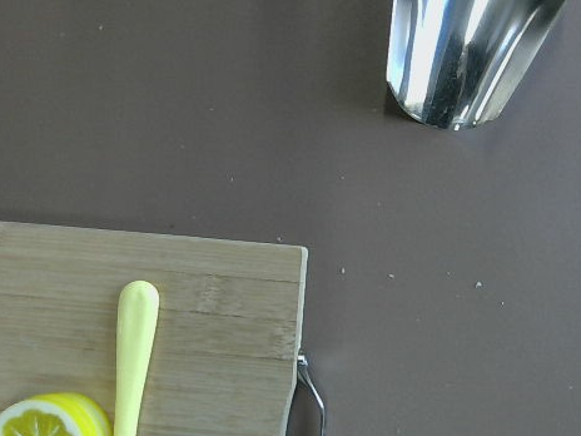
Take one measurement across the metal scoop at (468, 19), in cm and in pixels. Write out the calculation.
Real span ~ 8.8 cm
Endpoints: (392, 11), (551, 28)
Span in pixels = sqrt((551 - 392)**2 + (28 - 11)**2) = 160 px
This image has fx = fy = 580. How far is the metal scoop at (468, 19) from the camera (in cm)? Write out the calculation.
Depth = focal length * real span / span in pixels = 580 * 8.8 / 160 = 31.9 cm
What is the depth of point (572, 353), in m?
0.344
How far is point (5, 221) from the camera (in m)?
0.357
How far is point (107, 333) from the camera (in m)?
0.336
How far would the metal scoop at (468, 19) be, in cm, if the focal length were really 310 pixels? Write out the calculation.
Depth = focal length * real span / span in pixels = 310 * 8.8 / 160 = 17.1 cm
